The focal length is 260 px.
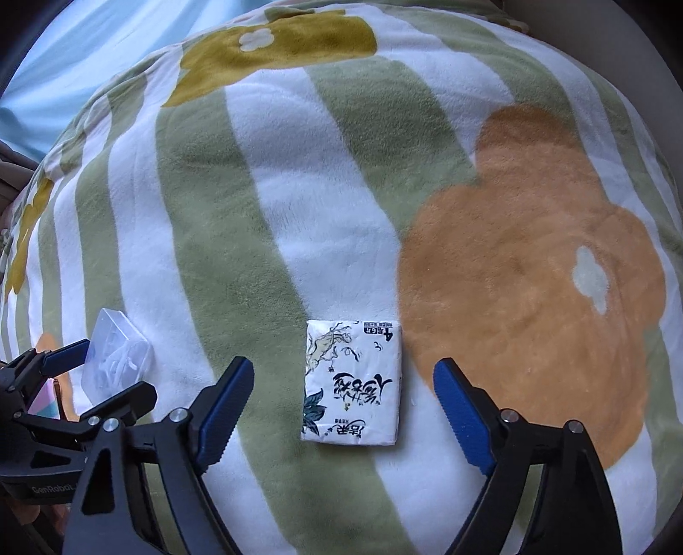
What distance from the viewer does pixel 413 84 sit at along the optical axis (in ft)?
0.45

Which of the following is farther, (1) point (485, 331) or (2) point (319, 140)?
(2) point (319, 140)

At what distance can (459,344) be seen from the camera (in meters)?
0.13

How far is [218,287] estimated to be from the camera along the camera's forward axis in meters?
0.15

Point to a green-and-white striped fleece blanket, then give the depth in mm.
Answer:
[222,222], 154 mm

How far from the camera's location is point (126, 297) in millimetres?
156

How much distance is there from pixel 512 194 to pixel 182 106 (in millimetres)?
277

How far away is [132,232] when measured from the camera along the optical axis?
161mm

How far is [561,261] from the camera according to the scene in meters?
0.12

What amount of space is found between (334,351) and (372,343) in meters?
0.02

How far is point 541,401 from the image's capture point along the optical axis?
10.8 cm

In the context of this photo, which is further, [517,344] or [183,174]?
[183,174]

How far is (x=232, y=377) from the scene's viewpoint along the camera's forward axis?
92 mm

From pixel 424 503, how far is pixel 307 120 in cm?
25.1

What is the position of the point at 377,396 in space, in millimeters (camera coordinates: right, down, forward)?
(17, 50, 115)

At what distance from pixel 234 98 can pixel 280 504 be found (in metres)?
0.29

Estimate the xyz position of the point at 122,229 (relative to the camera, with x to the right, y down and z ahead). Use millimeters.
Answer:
(-190, -54, 162)
